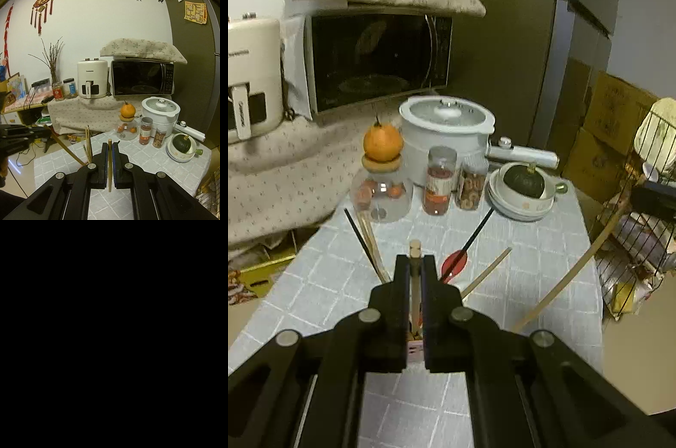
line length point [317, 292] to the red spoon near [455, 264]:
25.4cm.
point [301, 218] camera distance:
62.3cm.
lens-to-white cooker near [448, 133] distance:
53.0cm.
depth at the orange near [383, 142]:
46.0cm.
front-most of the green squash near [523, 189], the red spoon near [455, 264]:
The red spoon.
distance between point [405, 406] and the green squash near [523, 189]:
47.8cm.
